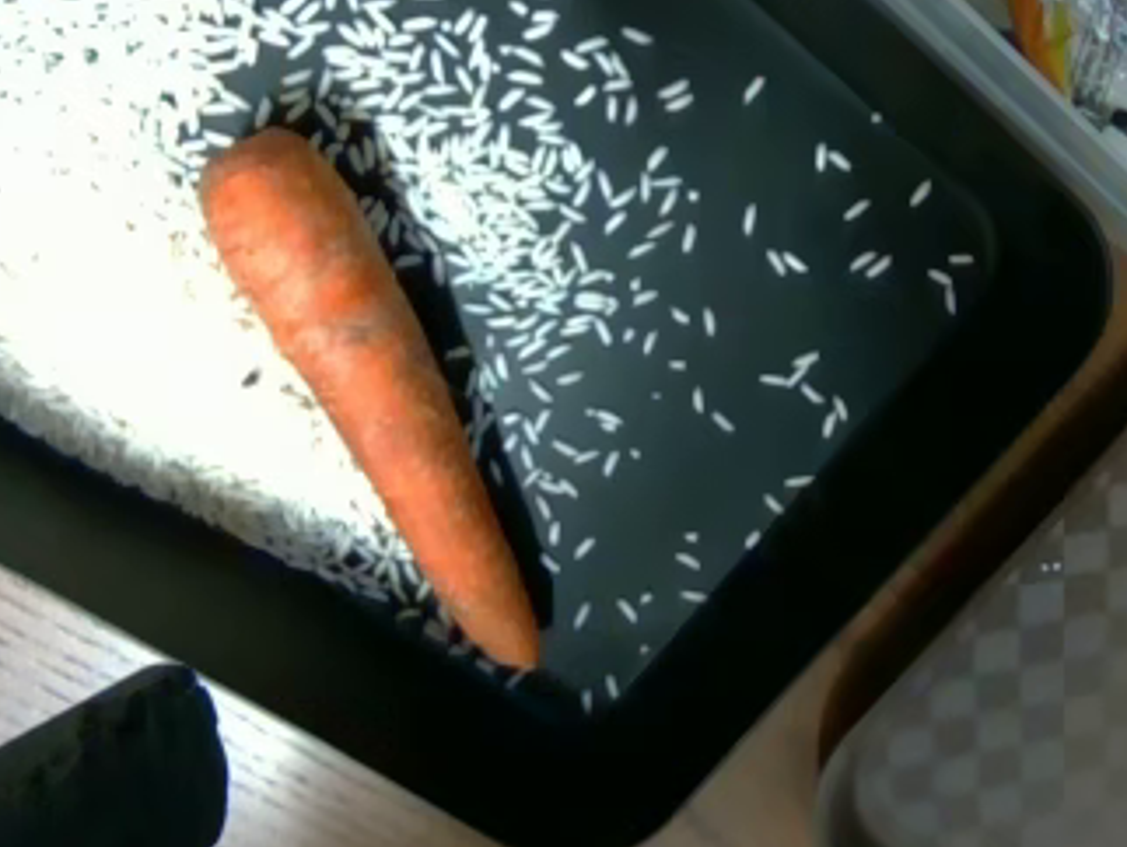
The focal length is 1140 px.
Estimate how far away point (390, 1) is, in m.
0.23
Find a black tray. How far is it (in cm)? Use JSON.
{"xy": [568, 778], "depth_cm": 28.3}
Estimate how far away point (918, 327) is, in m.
0.27
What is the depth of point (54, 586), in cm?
22.2
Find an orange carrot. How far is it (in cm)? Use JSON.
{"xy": [288, 229], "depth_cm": 21.8}
